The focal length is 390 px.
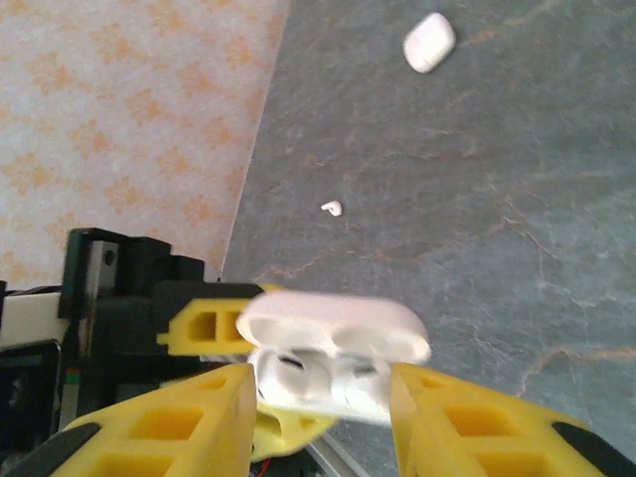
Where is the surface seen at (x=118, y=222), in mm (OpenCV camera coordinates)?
(-326, -21, 620)

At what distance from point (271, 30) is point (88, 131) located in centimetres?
35.9

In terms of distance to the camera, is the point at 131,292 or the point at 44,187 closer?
the point at 131,292

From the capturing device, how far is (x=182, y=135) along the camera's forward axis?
0.650 meters

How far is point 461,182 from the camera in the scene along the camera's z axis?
0.318 metres

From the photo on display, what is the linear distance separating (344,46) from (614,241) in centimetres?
37.5

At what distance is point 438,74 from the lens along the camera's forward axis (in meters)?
0.355

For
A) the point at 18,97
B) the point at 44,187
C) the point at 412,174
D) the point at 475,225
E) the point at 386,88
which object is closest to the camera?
the point at 475,225

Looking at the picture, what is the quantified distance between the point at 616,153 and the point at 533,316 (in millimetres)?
114

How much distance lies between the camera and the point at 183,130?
2.126 feet

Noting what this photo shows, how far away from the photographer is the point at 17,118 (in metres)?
0.521

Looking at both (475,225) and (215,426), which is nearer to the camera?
(215,426)

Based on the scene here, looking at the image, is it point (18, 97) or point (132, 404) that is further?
point (18, 97)

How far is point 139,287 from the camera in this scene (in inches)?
6.30

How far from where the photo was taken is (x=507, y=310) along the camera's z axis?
272 mm

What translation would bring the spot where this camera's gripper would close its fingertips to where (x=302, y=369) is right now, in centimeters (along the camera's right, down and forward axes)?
(-0.7, 0.7, 3.0)

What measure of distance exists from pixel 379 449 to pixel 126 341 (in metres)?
0.280

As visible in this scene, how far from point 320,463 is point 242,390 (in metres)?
0.371

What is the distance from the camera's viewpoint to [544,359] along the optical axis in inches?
9.76

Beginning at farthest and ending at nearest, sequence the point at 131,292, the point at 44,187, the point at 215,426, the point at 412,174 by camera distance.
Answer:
the point at 44,187, the point at 412,174, the point at 131,292, the point at 215,426

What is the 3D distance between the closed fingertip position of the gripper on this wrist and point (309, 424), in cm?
5.2

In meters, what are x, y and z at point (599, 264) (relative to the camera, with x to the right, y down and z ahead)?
(0.168, 0.018, 0.233)

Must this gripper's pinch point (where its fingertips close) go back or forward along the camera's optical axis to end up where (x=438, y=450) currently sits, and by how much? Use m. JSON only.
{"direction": "back", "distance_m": 0.034}

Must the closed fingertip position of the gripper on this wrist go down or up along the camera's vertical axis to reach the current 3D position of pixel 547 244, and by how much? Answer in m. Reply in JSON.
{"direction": "up", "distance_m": 0.029}

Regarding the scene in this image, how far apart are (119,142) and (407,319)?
615mm

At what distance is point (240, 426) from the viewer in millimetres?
79

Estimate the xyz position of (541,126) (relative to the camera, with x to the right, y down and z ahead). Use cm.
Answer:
(15.6, -7.7, 27.4)
